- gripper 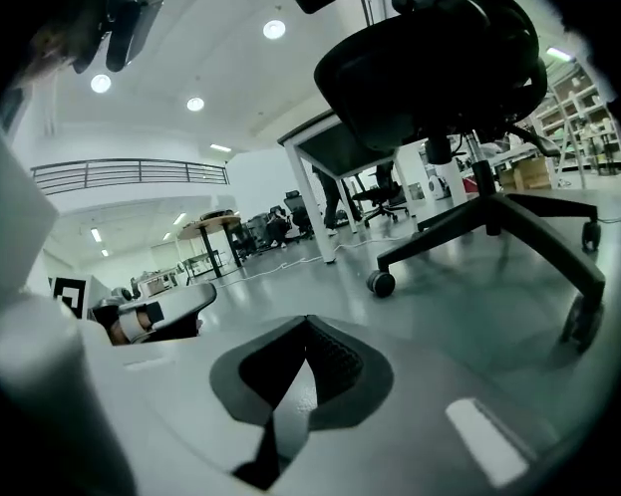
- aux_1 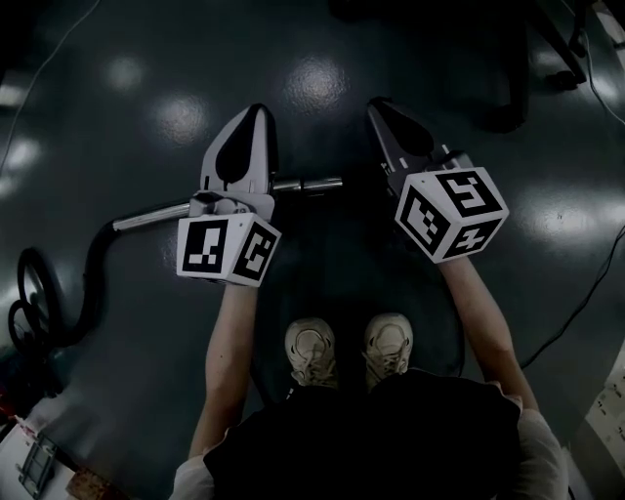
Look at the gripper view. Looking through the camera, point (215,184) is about 424cm away.
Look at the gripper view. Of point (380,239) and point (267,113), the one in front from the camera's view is point (380,239).
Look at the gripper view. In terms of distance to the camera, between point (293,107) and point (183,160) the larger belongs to point (293,107).
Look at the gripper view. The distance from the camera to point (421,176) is 435cm.
